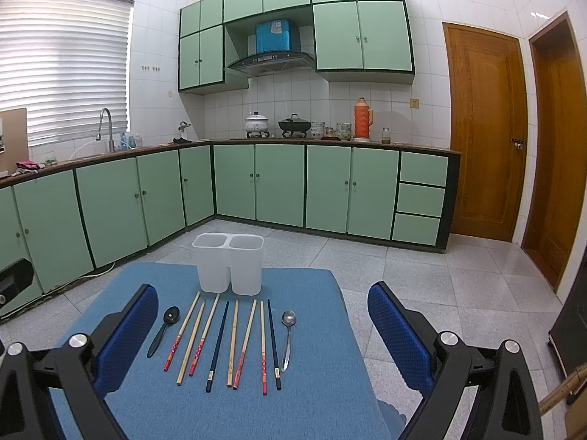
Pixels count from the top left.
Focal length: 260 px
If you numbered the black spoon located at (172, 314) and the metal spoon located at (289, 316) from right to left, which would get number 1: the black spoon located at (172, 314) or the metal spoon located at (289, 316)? the metal spoon
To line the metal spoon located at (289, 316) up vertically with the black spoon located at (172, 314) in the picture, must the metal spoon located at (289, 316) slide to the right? no
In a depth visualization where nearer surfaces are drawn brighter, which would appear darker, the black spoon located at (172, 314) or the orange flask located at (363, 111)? the orange flask
